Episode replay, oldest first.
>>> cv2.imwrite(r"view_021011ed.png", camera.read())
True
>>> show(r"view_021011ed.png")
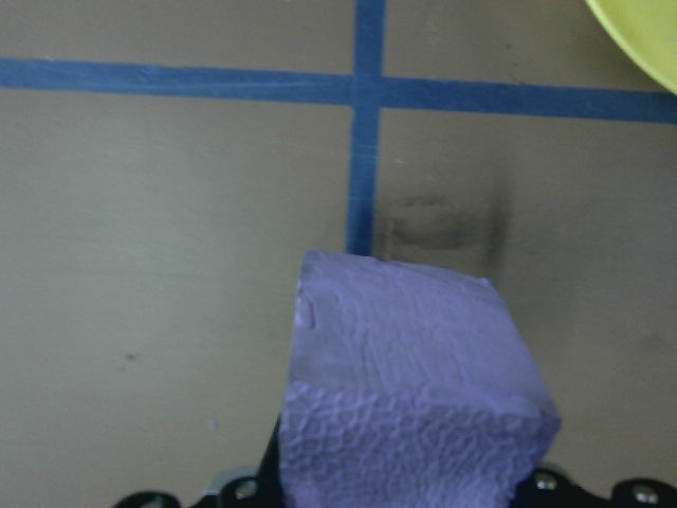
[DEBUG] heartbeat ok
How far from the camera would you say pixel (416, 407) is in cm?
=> 10.7 cm.
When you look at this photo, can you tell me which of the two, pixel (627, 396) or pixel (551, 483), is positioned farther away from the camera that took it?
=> Pixel (627, 396).
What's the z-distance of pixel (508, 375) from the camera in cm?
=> 11.4 cm.
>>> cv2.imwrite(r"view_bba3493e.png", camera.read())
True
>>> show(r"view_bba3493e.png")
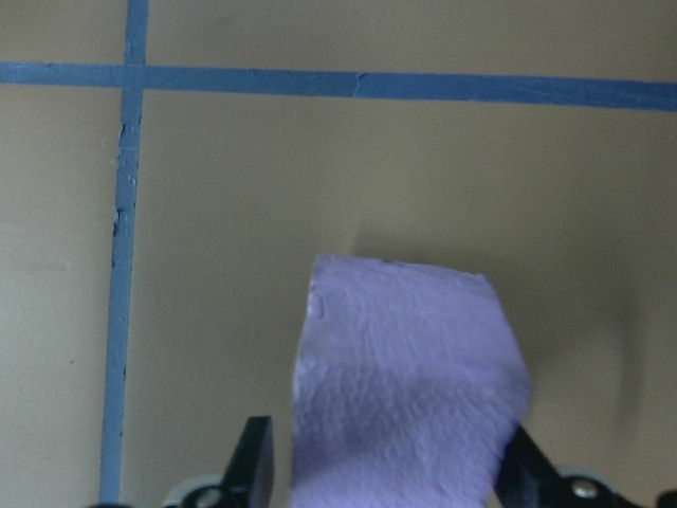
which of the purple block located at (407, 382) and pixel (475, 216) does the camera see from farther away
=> Pixel (475, 216).
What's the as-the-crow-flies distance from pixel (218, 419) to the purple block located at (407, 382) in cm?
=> 11.6 cm.
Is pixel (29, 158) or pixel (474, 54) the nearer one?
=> Pixel (474, 54).
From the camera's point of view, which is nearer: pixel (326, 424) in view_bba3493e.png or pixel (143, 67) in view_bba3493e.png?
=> Pixel (326, 424) in view_bba3493e.png.
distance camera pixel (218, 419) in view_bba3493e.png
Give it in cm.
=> 21.0 cm.
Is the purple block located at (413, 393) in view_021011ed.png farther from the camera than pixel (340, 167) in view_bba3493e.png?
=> No.
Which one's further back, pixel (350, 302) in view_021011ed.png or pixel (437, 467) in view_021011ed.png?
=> Pixel (350, 302) in view_021011ed.png.
